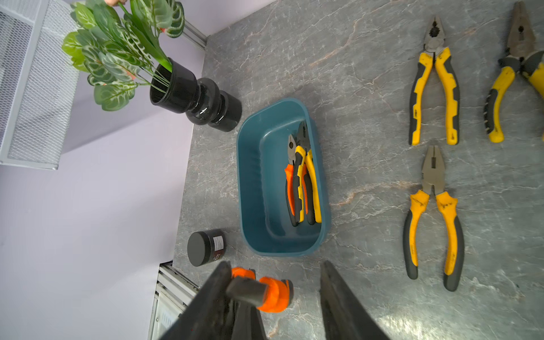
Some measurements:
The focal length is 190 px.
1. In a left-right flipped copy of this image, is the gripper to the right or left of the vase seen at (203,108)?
left
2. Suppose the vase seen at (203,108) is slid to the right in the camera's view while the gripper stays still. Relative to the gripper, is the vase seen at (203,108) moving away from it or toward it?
toward it
